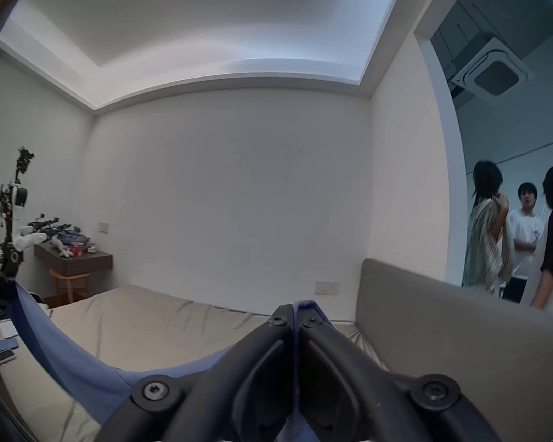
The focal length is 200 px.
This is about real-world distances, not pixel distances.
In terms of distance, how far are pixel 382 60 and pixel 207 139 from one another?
1.494 m

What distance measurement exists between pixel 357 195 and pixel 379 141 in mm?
463

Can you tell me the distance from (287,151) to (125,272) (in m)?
1.810

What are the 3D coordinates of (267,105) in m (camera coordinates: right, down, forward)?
(-0.096, -0.985, 1.544)

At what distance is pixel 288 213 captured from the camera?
1.442 m

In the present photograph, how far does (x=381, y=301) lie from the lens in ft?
3.039

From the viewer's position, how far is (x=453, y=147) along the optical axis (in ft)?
1.902

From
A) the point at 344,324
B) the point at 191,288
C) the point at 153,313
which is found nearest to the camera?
the point at 153,313

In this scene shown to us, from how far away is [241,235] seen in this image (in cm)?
145.9

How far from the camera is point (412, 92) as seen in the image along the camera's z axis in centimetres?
79.0

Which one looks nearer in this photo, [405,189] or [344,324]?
[405,189]

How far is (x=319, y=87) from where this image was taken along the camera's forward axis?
1.397 meters

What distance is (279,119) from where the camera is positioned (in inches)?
59.76

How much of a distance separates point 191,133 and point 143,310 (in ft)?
4.821

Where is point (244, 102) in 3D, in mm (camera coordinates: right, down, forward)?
(-300, -1038, 1572)

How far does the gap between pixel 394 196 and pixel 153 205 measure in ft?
6.037

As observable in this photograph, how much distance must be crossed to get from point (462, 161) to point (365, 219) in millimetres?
853

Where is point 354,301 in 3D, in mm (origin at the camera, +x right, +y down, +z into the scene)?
(565, 596, 1323)

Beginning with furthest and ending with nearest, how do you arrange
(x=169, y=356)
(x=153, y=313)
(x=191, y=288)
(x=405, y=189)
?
(x=191, y=288) > (x=153, y=313) > (x=405, y=189) > (x=169, y=356)

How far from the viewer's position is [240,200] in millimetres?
1486

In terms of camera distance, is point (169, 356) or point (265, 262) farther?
point (265, 262)

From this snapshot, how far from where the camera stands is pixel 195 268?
1.468 meters

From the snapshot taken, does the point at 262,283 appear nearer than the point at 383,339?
No
